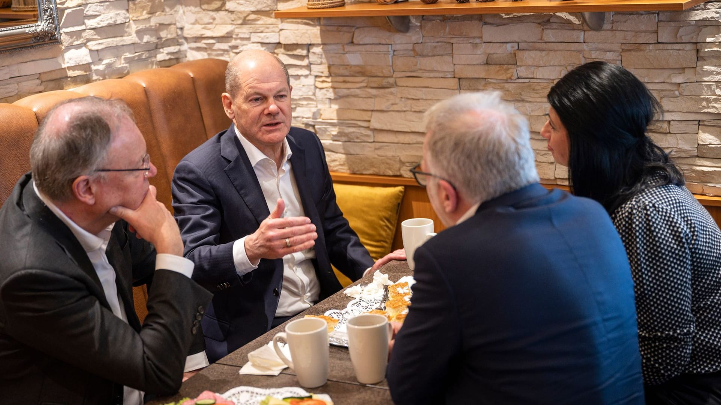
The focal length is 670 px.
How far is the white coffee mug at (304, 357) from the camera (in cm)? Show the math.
Endpoints: (304, 317), (304, 387)
Real size ≈ 15.4 cm
Size in pixels = 387 − 317 = 70 px
Distance = focal length × real size ÷ size in pixels = 670 × 15.4 ÷ 70 = 147.4 cm
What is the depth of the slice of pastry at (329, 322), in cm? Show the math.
Endpoints: (306, 314), (332, 331)
Real size ≈ 8.4 cm
Size in pixels = √((332 − 306)² + (331 − 314)²) = 31 px
Distance = focal length × real size ÷ size in pixels = 670 × 8.4 ÷ 31 = 181.5 cm
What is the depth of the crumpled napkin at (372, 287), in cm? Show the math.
Endpoints: (349, 296), (387, 274)
Real size ≈ 13.3 cm
Size in pixels = √((387 − 349)² + (296 − 274)²) = 44 px
Distance = focal length × real size ÷ size in pixels = 670 × 13.3 ÷ 44 = 202.5 cm
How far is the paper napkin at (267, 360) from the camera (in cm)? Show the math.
Endpoints: (242, 367), (287, 367)
Real size ≈ 10.9 cm
Size in pixels = 287 − 242 = 45 px
Distance = focal length × real size ÷ size in pixels = 670 × 10.9 ÷ 45 = 162.3 cm
